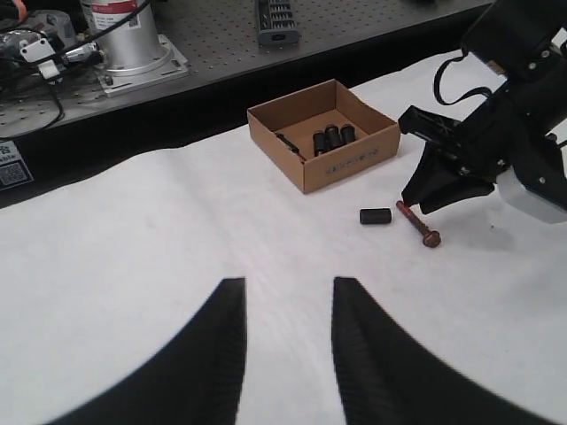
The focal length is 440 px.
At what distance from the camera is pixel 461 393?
6.6 centimetres

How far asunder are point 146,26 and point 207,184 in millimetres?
255

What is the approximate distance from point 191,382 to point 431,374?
39mm

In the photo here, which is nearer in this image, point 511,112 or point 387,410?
point 387,410

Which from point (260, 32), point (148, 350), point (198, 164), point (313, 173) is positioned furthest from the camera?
point (260, 32)

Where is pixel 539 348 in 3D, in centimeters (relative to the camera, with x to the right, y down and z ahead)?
(21.8, 13.3, 37.8)

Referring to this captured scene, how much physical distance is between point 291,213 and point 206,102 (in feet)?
0.813

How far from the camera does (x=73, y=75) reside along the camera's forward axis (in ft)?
2.191

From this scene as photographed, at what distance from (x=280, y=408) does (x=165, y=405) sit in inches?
12.70

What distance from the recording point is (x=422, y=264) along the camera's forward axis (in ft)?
1.473

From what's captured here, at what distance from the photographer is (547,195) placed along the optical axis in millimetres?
320

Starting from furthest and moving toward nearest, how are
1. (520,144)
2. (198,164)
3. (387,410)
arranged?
(198,164) > (520,144) > (387,410)

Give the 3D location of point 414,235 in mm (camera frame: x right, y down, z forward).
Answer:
(141, 46, 477)

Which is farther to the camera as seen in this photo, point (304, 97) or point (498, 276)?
point (304, 97)

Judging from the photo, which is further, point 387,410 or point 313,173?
point 313,173

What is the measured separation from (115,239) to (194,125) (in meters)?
0.242

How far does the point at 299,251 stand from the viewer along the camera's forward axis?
1.542 feet

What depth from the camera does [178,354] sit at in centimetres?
7.9

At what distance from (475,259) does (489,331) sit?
0.081 m

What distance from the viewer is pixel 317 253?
1.528ft

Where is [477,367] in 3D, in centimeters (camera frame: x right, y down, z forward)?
(16.2, 14.6, 36.9)

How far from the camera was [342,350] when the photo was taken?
103mm

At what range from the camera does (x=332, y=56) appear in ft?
2.330
